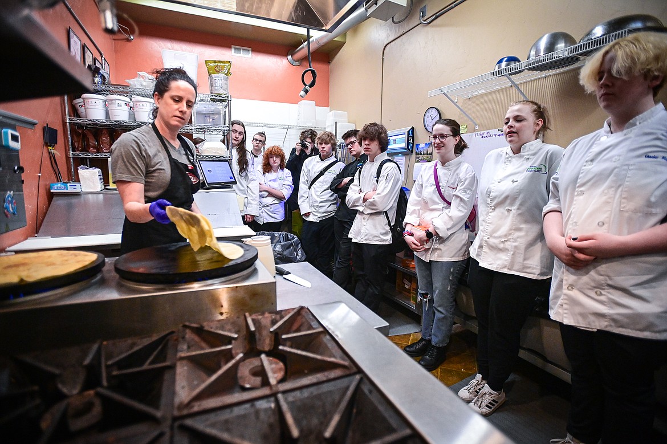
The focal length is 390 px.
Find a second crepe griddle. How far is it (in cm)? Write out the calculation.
Position in the image: (181, 263)
Endpoints: (113, 266), (256, 259)
Size in pixels = √((256 - 113)² + (266 - 259)²) = 143 px
Physical size ≈ 38.0 cm
Depth = focal length · physical size / size in pixels = 390 · 38.0 / 143 = 103.6 cm
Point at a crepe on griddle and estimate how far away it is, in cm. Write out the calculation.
Position in the image: (200, 232)
Endpoints: (166, 208), (239, 257)
Size in pixels = √((239 - 166)² + (257 - 208)²) = 88 px
Physical size ≈ 24.3 cm
Depth = focal length · physical size / size in pixels = 390 · 24.3 / 88 = 107.7 cm
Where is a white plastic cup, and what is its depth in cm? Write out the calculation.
Position in the image: (263, 251)
Endpoints: (255, 236), (275, 275)
Size in pixels = √((275 - 255)² + (275 - 236)²) = 44 px
Physical size ≈ 14.9 cm
Depth = focal length · physical size / size in pixels = 390 · 14.9 / 44 = 132.1 cm
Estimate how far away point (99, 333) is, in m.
0.930
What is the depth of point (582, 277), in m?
1.452
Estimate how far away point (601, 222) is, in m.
1.405
